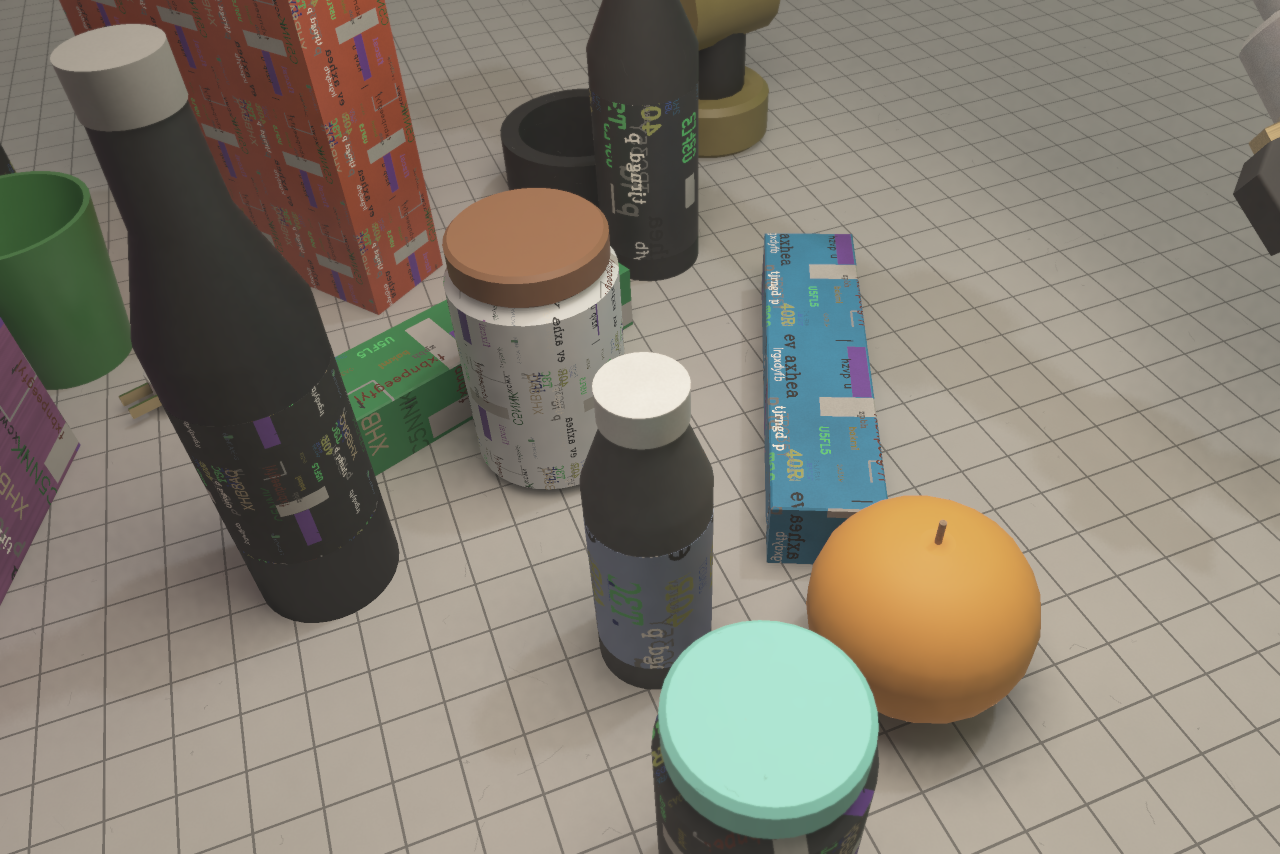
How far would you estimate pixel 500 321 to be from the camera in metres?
0.385

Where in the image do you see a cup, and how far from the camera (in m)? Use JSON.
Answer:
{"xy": [59, 280], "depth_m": 0.480}

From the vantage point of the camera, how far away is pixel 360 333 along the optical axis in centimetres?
54.7

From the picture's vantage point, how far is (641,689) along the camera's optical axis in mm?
383

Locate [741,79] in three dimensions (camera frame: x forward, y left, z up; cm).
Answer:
(65.2, -6.7, 22.9)

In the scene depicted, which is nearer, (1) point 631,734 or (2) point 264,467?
(2) point 264,467

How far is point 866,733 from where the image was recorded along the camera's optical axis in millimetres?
245

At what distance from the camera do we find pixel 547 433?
42.6cm

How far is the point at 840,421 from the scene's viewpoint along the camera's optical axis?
43.1 centimetres

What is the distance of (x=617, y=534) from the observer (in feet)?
1.048

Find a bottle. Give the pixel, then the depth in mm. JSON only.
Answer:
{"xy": [231, 339], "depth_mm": 312}

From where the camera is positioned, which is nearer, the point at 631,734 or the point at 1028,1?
the point at 631,734

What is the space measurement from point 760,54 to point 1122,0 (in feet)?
1.027

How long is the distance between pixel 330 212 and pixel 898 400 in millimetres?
308

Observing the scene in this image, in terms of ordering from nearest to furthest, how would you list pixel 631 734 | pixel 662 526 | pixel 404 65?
pixel 662 526, pixel 631 734, pixel 404 65

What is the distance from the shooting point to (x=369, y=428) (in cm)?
45.0

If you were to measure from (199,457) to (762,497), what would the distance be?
23.5 centimetres

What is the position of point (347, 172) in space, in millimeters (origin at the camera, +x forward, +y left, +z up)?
(498, 147, 128)

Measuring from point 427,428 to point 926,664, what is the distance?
0.851ft
